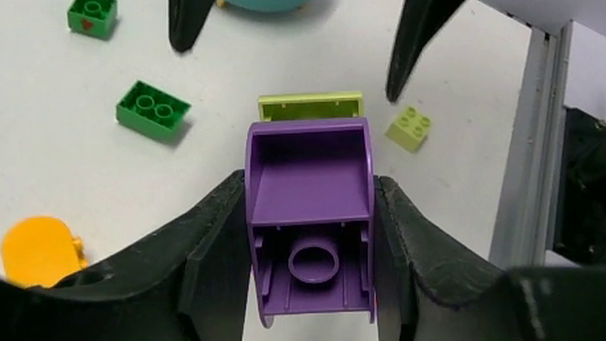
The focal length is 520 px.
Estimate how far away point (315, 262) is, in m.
0.148
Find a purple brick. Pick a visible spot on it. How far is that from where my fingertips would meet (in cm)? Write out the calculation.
Where the fingertips would meet: at (314, 186), depth ≈ 14.9 cm
Purple brick: at (308, 168), depth ≈ 14.8 cm
Ahead = object depth - fingertip depth = 14.8 - 14.9 = -0.1 cm
Right of the fingertips ≈ -0.1 cm
Down from the fingertips ≈ -0.5 cm
Straight-line distance = √(ahead² + right² + down²) = √((-0.1)² + (-0.1)² + (-0.5)²) = 0.5 cm
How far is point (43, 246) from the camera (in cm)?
31.1
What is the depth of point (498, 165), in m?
0.518
